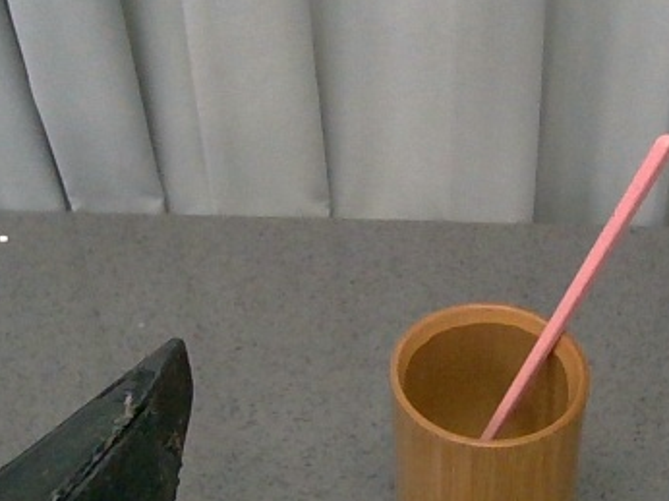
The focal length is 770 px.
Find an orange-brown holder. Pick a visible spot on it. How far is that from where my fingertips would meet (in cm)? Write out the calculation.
Where the fingertips would meet: at (488, 360), depth ≈ 10.0 cm
Orange-brown holder: at (490, 490), depth ≈ 29.4 cm
Ahead = object depth − fingertip depth = 29.4 − 10.0 = 19.4 cm
Right of the fingertips ≈ 1.6 cm
Down from the fingertips ≈ 9.4 cm
Straight-line distance = √(ahead² + right² + down²) = √(19.4² + 1.6² + 9.4²) = 21.6 cm
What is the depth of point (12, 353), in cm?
50.8
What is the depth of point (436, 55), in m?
0.572
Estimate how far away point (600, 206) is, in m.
0.663
